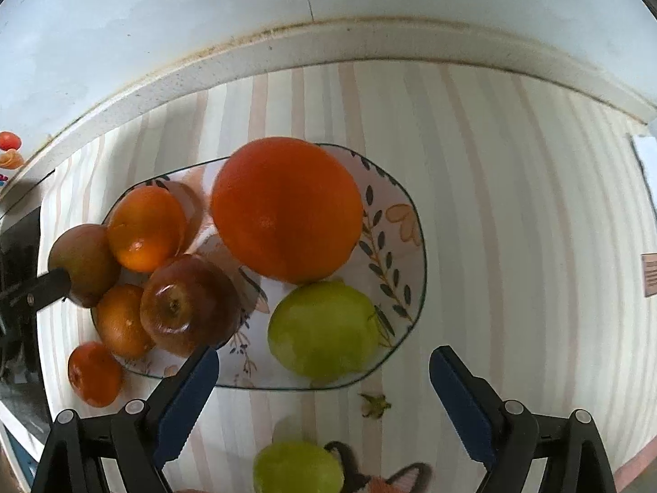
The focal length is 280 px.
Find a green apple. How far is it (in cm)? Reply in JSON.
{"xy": [323, 334], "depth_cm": 13.1}
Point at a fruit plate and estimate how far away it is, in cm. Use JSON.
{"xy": [386, 264], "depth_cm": 17.2}
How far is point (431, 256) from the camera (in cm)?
18.3
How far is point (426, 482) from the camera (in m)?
0.163
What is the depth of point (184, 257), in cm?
15.2
